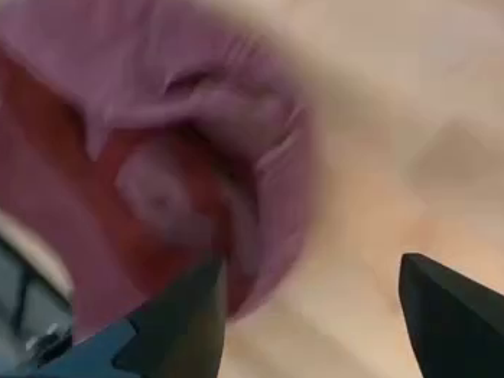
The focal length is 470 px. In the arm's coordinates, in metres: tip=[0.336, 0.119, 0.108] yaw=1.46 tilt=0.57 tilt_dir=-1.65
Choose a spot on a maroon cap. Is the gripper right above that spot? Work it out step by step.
Maroon cap: at (143, 172)
Spot straight below the gripper: (453, 161)
Offset right in the picture ≈ -0.148 m
Offset up in the picture ≈ -0.019 m
Picture right, in the arm's axes = (cos(yaw), sin(yaw)) = (cos(1.46), sin(1.46)) = (0.111, 0.994)
Picture up, in the arm's axes = (-sin(yaw), cos(yaw)) = (-0.994, 0.111)
Move = offset right · picture right + offset up · picture up = -0.148 · (0.111, 0.994) + (-0.019) · (-0.994, 0.111) = (0.002, -0.149) m
New position = tip + move = (0.336, 0.119) + (0.002, -0.149) = (0.338, -0.030) m
Distance to move = √(0.002² + (-0.149)²) = 0.149 m
Lined up (within 0.02 m)? 0.149 ≥ 0.02, so no
